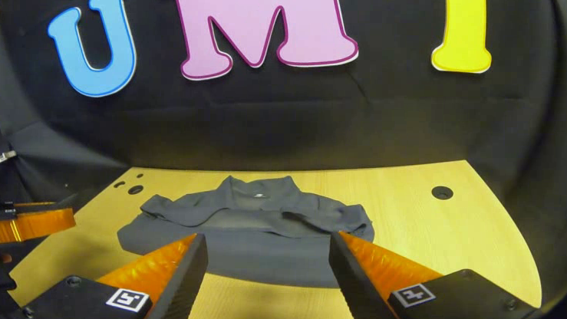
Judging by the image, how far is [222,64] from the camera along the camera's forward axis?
0.440 m

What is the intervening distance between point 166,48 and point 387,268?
53.7 centimetres

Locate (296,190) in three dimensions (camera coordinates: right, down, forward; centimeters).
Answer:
(3.2, 8.4, 58.1)

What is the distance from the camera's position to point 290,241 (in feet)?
1.461

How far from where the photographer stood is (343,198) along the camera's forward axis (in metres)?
0.545

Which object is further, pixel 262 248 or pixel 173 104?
pixel 173 104

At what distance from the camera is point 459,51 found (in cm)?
36.0

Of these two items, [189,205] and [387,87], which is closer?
[387,87]

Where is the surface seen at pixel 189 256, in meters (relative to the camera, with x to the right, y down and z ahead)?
(-0.050, 0.062, 0.119)

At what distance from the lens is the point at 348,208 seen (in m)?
0.483

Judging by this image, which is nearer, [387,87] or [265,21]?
[265,21]

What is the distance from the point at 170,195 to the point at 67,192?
0.474m

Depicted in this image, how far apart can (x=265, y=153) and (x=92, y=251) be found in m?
0.523

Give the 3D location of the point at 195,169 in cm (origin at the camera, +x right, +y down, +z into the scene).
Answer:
(-26.1, 3.9, 70.0)

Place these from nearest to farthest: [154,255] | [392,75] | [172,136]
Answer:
1. [154,255]
2. [392,75]
3. [172,136]

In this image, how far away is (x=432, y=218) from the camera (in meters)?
0.429

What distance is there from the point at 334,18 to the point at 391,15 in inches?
4.30

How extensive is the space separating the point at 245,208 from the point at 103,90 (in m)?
0.487

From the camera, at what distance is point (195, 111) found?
537mm

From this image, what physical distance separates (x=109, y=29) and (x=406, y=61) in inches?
25.55

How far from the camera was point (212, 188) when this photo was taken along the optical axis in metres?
0.636

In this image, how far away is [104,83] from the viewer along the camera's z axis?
461mm

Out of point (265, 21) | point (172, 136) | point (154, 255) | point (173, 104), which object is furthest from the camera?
point (172, 136)
